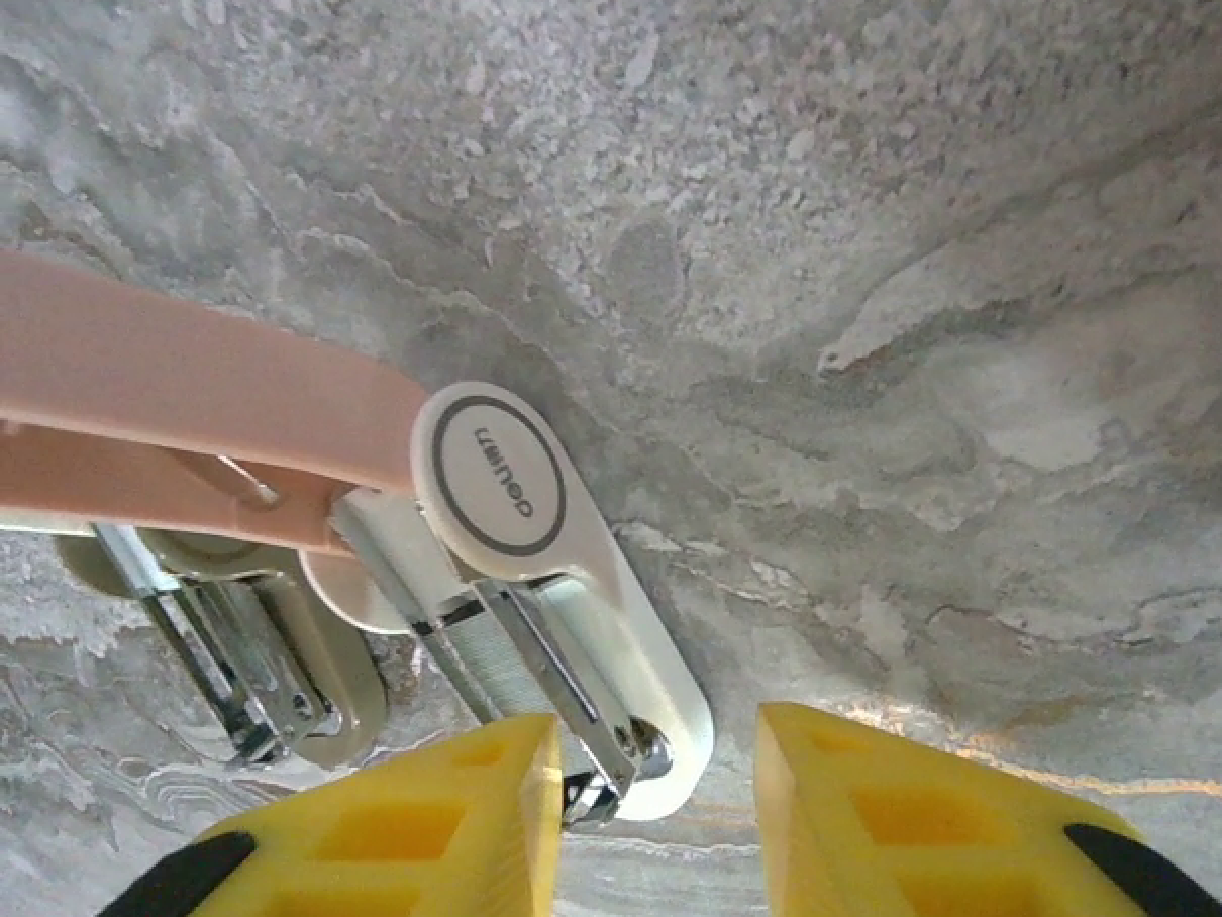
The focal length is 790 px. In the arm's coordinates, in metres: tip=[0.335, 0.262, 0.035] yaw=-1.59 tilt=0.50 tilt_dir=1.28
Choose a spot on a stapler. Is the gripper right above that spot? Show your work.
Stapler: at (495, 491)
Where the gripper would land: (720, 665)
Error right in the picture ≈ -0.022 m
Error up in the picture ≈ 0.029 m
Picture right, in the arm's axes = (cos(yaw), sin(yaw)) = (cos(-1.59), sin(-1.59)) = (-0.019, -1.000)
Picture up, in the arm's axes = (-sin(yaw), cos(yaw)) = (1.000, -0.019)
Move = error right × picture right + error up × picture up = -0.022 × (-0.019, -1.000) + 0.029 × (1.000, -0.019) = (0.029, 0.021) m
Target = tip + move = (0.335, 0.262) + (0.029, 0.021) = (0.364, 0.283) m
Distance to move = √(0.029² + 0.021²) = 0.036 m
Lined up (within 0.02 m)? 0.036 ≥ 0.02, so no
